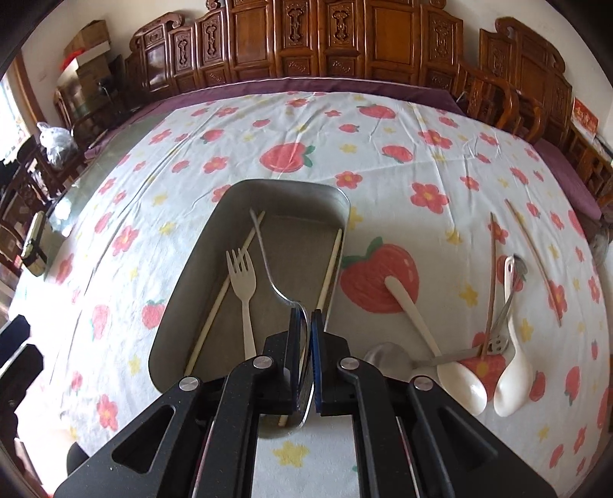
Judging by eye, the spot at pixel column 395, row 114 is 40.0 cm from the camera.
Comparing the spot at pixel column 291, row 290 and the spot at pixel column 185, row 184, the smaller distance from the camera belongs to the spot at pixel column 291, row 290.
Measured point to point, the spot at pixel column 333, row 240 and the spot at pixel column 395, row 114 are 36.1 cm apart.
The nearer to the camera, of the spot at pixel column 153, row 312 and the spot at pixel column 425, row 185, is the spot at pixel column 153, row 312.
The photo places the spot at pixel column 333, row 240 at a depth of 24.0 cm.
